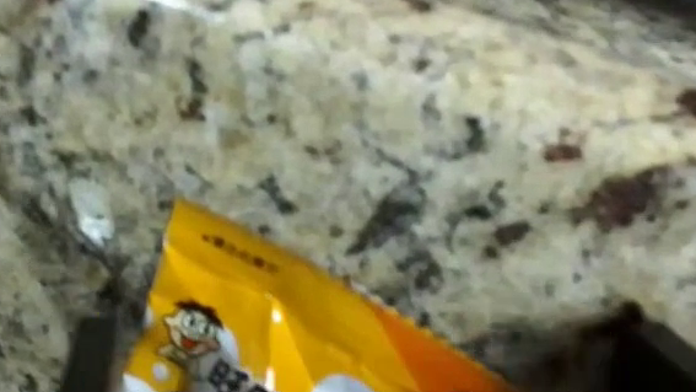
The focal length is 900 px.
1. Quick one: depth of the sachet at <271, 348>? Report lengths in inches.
Approximately 6.7in.
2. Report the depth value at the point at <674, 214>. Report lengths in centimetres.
Approximately 15.3cm.
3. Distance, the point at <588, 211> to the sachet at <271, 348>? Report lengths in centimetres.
Approximately 6.1cm.
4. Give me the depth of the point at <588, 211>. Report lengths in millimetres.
Approximately 155mm.
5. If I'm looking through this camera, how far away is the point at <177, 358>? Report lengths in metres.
Approximately 0.175m.
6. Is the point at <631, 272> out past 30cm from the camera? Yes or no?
No.
